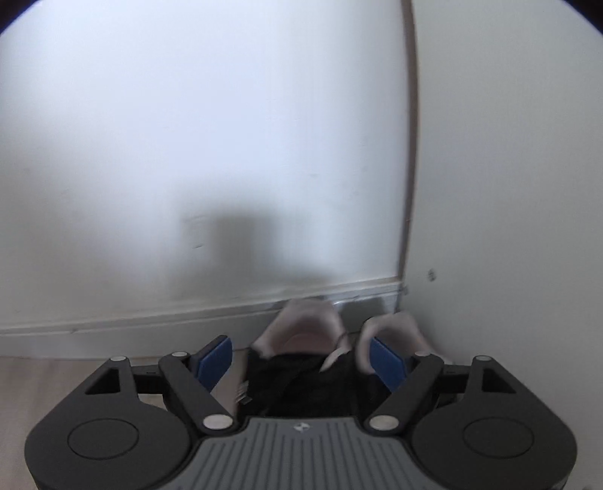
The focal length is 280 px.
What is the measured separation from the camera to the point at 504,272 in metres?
0.137

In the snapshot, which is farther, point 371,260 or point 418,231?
point 371,260

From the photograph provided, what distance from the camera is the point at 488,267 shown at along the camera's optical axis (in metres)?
0.152

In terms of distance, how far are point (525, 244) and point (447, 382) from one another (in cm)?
9.9

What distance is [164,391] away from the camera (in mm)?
74

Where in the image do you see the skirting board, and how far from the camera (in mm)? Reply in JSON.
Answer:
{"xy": [150, 324], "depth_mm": 269}

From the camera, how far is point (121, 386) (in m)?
0.061

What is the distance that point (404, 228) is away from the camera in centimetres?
27.3

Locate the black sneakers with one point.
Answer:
(301, 377)

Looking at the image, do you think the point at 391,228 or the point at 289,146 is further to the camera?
the point at 391,228

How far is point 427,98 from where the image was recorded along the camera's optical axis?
0.183 m

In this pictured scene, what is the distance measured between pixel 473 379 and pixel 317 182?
20.5cm

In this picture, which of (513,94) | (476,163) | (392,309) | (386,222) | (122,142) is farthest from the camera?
(392,309)

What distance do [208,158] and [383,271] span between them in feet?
0.686

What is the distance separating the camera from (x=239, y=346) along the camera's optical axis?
0.300m

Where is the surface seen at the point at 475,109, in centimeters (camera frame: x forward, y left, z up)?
(13.4, -11.0, 10.4)

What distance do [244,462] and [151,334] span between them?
28.5cm

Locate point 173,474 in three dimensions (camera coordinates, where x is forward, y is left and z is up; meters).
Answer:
(0.037, 0.024, -0.037)

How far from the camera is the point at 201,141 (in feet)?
0.659
